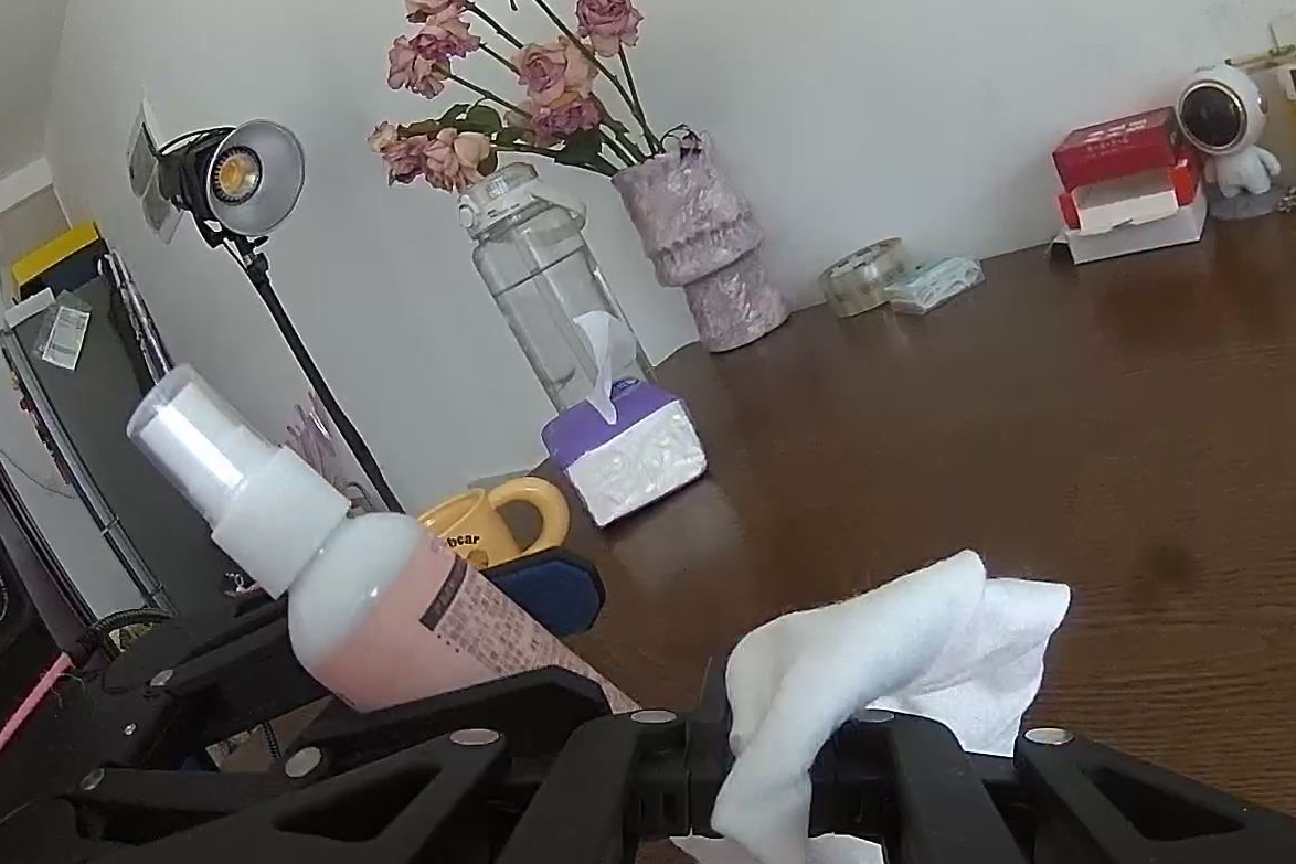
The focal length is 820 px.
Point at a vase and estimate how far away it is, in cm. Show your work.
Position in the image: (700, 232)
Edges: (655, 270), (754, 218)
Apparent size = sqrt((754 - 655)**2 + (270 - 218)**2) = 112 px
Actual size ~ 12.1 cm
Distance = focal length * actual size / apparent size = 820 * 12.1 / 112 = 88.6 cm
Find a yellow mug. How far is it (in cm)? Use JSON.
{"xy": [467, 521], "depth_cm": 53.5}
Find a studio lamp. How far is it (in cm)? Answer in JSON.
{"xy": [240, 182], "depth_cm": 102.9}
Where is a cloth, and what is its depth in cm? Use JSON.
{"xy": [951, 646], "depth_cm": 11.4}
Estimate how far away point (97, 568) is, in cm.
298.1
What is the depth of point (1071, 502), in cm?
36.8
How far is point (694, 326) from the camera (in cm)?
101.0
